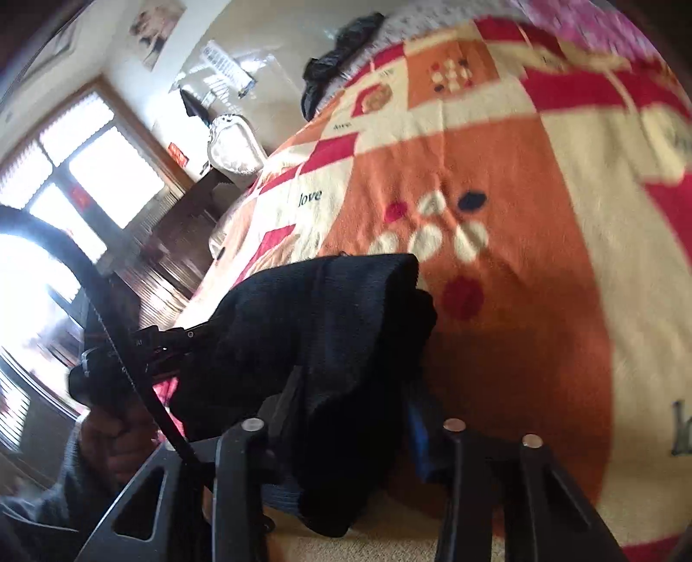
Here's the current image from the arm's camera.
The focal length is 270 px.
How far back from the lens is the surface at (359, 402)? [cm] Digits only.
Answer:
10
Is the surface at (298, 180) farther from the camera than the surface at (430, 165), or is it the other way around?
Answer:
surface at (298, 180)
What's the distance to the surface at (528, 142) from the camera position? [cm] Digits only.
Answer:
17
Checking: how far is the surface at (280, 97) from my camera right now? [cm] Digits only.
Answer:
119
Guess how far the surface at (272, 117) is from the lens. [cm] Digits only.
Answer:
132
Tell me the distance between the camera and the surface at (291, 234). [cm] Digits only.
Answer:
36
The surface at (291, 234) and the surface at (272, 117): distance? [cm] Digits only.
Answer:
151
